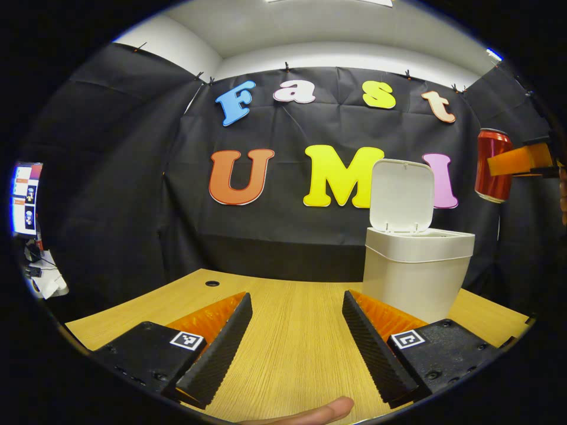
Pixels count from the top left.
Q: Estimate the real-world distance between the wooden desk @ <290, 348> and the white desktop bin @ <417, 268>. Report lengths in millimeters.
A: 292 mm
Q: depth of point <162, 255>
Report lengths in millimeters.
A: 727 mm
Q: Find the real distance, not the image one, between point <162, 255> and point <270, 144>. Report lengths in millimeters.
A: 754 mm
Q: How far do you reckon point <264, 108> is from point <162, 113> in millimeters?
A: 532 mm
